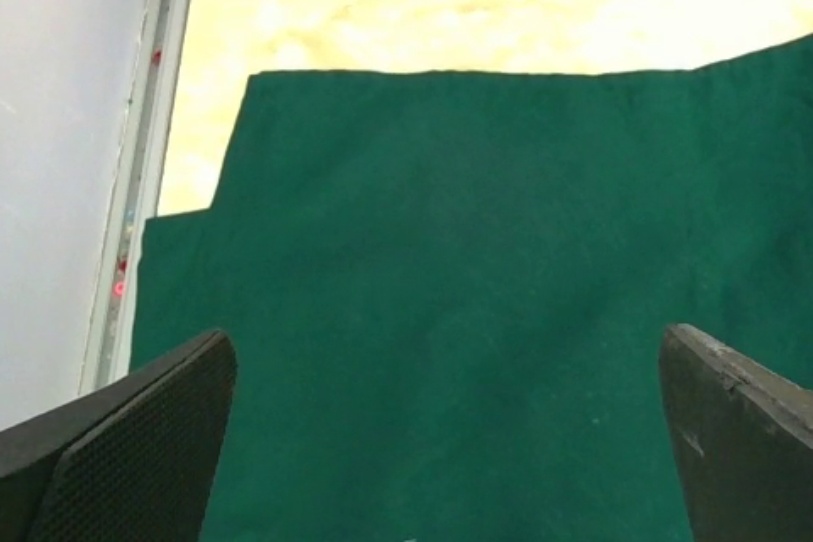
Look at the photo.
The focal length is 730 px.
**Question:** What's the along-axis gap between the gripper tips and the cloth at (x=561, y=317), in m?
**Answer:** Around 0.143 meters forward.

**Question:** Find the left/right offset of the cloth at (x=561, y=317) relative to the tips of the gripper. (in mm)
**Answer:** Close to 61 millimeters right.

